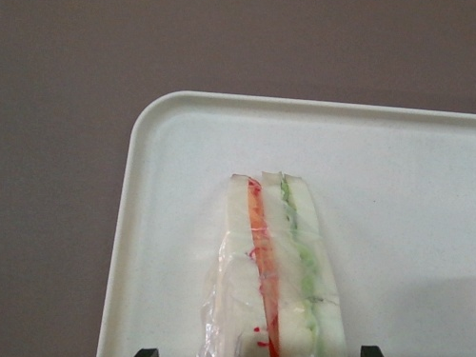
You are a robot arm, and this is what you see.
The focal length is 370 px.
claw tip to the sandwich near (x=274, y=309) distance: 0.032 m
